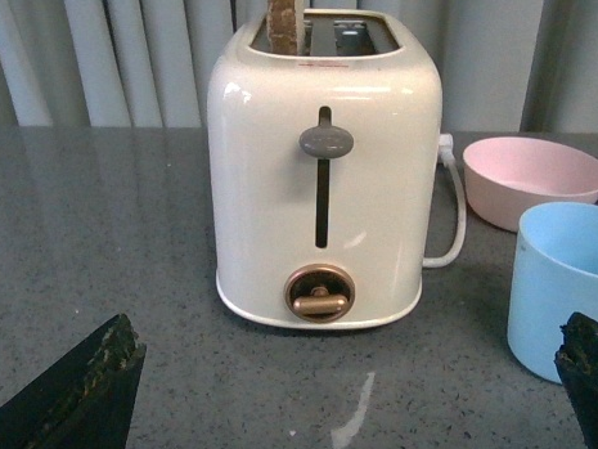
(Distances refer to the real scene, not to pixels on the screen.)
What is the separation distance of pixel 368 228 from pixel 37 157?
429mm

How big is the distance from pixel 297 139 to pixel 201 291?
15.5 centimetres

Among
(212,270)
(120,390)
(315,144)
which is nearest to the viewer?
(120,390)

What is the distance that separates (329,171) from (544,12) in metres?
0.464

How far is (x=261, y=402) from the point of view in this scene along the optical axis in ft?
0.901

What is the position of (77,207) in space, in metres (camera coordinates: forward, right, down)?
(0.455, -0.198, -0.015)

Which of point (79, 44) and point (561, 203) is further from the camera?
point (79, 44)

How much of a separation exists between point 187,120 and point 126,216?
0.725 ft

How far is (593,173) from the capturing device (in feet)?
1.406

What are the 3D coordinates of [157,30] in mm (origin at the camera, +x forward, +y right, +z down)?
(566, -158, -217)

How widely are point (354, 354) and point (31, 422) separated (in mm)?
250

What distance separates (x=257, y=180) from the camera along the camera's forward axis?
0.258 metres

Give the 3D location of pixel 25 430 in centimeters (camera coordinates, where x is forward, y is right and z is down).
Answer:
(6.8, -3.7, 2.8)

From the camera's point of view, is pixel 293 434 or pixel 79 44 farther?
pixel 79 44

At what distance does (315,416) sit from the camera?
10.54 inches

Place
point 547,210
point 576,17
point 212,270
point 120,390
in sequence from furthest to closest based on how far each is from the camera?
point 576,17 → point 212,270 → point 547,210 → point 120,390

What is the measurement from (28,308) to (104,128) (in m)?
0.336

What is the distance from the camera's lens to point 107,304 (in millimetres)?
342

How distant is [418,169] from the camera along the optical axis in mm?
263

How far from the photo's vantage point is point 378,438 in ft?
0.840

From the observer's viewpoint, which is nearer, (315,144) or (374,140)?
(315,144)

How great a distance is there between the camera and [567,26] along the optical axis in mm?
585

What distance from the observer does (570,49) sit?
1.940 ft
